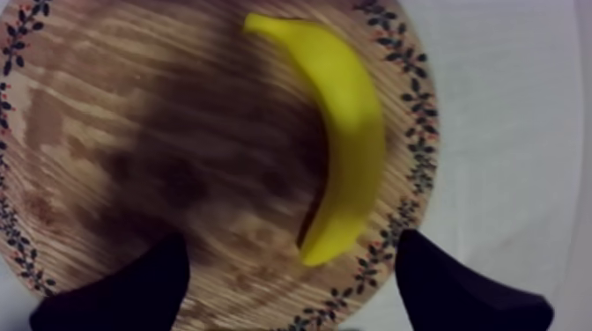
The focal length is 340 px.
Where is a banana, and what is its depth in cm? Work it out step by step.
Location: (348, 132)
Edge pixels: (300, 20), (355, 241)
Apparent size = √((355 − 300)² + (241 − 20)²) = 228 px
True size ≈ 12.5 cm
Depth = focal length × true size / apparent size = 340 × 12.5 / 228 = 18.6 cm
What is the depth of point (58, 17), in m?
0.139
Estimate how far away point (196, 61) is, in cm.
17.2
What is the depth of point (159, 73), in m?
0.168
